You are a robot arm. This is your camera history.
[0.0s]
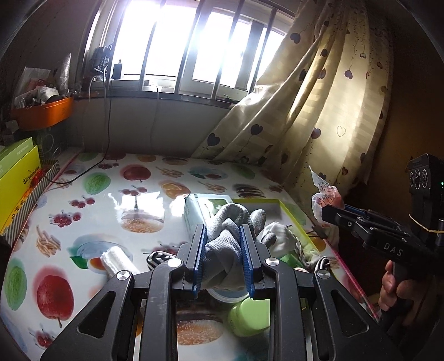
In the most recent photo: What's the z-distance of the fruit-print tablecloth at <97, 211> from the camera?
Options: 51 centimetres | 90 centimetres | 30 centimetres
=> 30 centimetres
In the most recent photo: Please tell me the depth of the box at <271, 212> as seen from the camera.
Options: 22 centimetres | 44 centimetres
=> 44 centimetres
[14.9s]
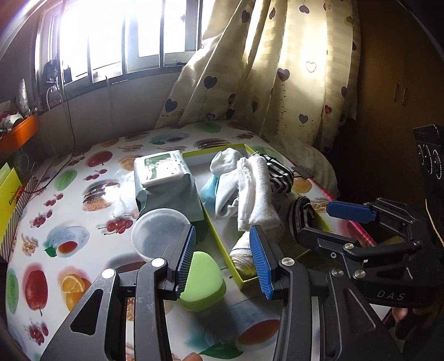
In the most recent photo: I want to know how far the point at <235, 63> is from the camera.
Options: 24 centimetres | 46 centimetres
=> 46 centimetres
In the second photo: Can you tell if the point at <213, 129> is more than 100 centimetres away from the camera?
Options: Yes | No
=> No
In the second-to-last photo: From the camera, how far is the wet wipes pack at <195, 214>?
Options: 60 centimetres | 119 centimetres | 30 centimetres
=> 30 centimetres
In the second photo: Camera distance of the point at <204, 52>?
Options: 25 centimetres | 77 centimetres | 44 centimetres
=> 44 centimetres
